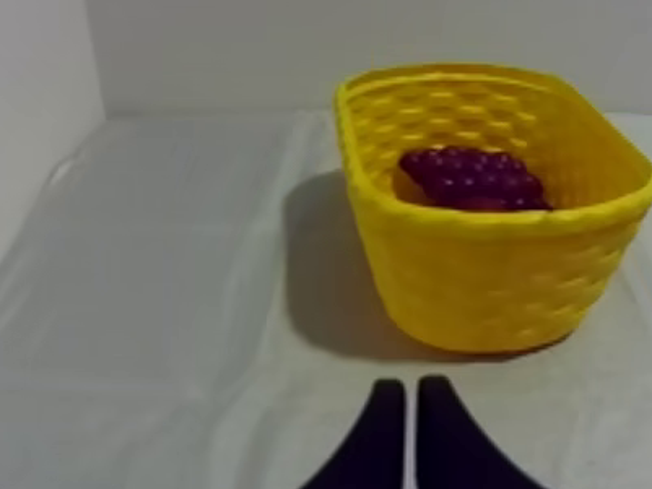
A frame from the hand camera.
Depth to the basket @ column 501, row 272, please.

Roughly 34.1 cm.

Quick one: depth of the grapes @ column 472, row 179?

48.1 cm from the camera.

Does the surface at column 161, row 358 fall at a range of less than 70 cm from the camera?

yes

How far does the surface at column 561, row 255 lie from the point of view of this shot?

I'd say 33.6 cm.

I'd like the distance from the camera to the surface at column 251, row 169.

Maybe 61.8 cm.

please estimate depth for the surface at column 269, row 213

Approximately 54.7 cm.

